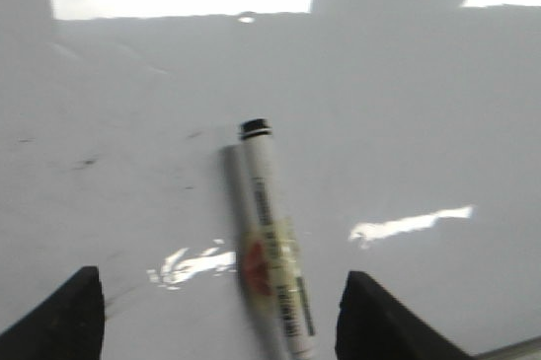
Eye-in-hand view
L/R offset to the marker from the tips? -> 0.027 meters to the right
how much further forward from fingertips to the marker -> 0.108 meters
